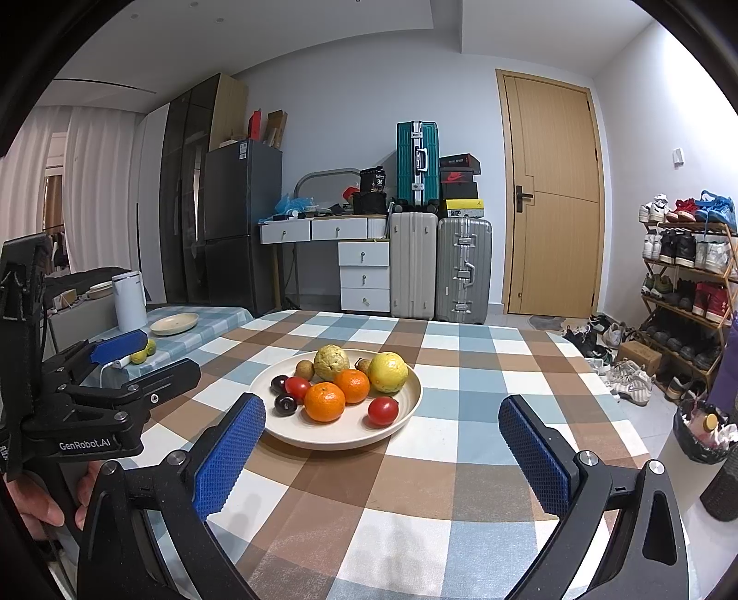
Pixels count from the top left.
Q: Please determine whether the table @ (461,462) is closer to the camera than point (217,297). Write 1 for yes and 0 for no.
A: 1
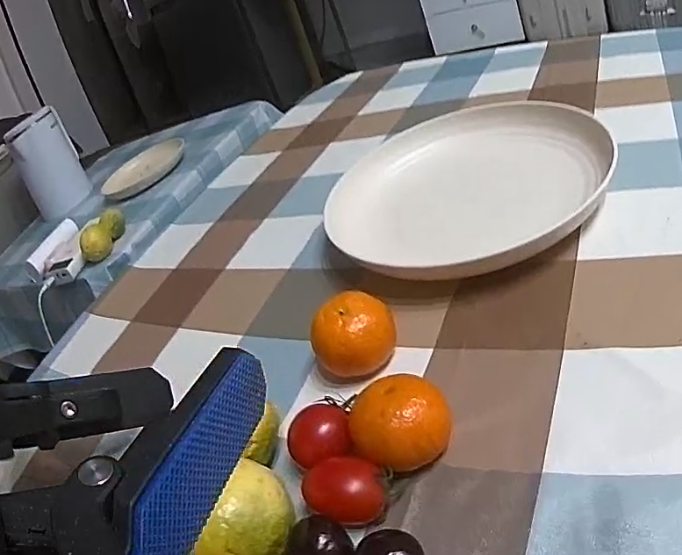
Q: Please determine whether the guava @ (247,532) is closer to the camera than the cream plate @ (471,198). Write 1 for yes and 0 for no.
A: 1
